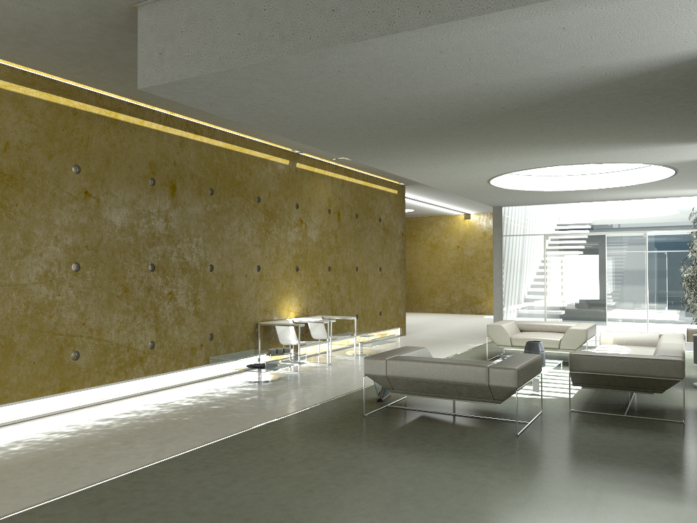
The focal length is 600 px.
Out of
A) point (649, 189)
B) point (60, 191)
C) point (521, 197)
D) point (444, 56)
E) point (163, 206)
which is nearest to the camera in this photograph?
point (444, 56)

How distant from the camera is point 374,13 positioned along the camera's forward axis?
11.1 feet

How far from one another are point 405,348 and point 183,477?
2.96 meters

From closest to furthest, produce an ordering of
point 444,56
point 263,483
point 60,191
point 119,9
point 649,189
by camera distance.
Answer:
point 444,56 → point 263,483 → point 119,9 → point 60,191 → point 649,189

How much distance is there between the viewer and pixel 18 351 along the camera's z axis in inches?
221

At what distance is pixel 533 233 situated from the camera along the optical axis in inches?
464

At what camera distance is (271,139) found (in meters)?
8.70

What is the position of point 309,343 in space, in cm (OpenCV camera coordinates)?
(-56, 117, 858)

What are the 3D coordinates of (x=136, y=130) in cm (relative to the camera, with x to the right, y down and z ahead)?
(-240, -149, 685)

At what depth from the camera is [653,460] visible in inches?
175

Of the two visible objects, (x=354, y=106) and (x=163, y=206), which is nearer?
(x=354, y=106)

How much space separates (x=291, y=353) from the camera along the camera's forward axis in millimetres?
8036

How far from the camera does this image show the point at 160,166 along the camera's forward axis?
282 inches

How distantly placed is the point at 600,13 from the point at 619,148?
12.2ft

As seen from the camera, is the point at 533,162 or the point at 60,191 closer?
the point at 60,191

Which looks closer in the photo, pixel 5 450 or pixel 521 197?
pixel 5 450

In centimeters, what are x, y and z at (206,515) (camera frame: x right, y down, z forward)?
(-81, 146, 346)

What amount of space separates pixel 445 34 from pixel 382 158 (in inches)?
143

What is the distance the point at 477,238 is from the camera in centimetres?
1964

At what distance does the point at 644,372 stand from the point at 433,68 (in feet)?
12.1

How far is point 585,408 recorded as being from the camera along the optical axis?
6123 millimetres

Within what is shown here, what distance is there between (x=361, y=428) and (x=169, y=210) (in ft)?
11.9

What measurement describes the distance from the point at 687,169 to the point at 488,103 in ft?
14.6
